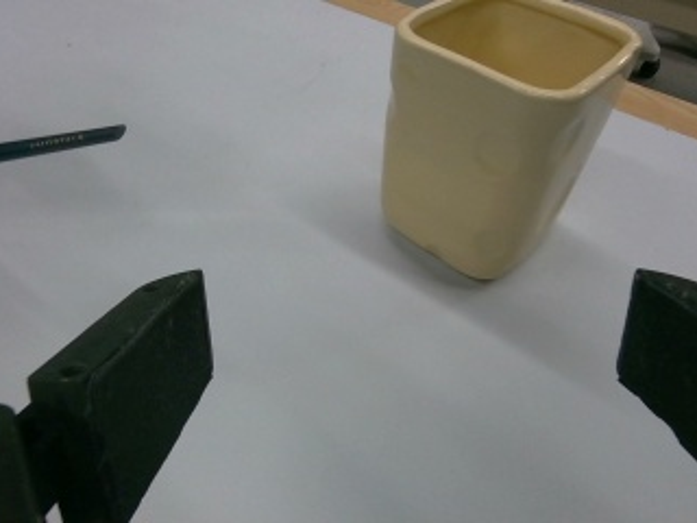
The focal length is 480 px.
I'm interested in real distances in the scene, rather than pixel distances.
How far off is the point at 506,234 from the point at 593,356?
0.07 meters

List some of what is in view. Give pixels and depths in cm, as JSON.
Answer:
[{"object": "cup", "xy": [499, 131], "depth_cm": 17.1}, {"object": "pencil", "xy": [35, 142], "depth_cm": 18.0}]

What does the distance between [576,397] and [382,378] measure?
3.33 inches

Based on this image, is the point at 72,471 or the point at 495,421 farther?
the point at 495,421

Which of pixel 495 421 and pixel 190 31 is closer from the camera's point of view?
pixel 495 421

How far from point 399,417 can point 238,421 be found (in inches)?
2.57

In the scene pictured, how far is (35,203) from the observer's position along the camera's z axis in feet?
0.89

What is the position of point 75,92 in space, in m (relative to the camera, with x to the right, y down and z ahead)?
(-0.196, -0.122, 0.348)

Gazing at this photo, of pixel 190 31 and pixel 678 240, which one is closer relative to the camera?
pixel 678 240

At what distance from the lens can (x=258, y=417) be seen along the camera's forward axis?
0.636 ft

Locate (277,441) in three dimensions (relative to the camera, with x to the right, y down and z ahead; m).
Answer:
(-0.028, 0.071, 0.188)

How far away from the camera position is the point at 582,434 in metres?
0.19

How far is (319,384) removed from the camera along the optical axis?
20.3 cm

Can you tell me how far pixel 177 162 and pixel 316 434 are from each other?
194 mm

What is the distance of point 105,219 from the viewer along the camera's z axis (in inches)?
10.47

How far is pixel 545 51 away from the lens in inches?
8.56

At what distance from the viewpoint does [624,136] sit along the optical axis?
327mm

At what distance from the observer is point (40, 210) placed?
10.60 inches
